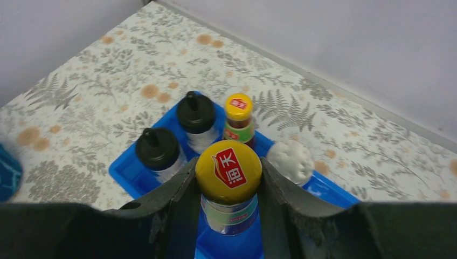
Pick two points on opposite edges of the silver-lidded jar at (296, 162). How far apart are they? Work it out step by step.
True size ≈ 5.7 cm
Edge pixels: (271, 146), (312, 173)
Size in pixels = √((312 - 271)² + (173 - 146)²) = 49 px
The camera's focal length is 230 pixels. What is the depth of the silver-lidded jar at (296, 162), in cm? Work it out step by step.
Depth = focal length · true size / size in pixels = 230 · 5.7 / 49 = 26.8 cm
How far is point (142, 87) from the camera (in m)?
0.538
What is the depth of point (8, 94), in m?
0.550
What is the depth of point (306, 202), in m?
0.075
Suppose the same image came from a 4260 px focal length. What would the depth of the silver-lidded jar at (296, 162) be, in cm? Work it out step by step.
Depth = focal length · true size / size in pixels = 4260 · 5.7 / 49 = 495.6 cm
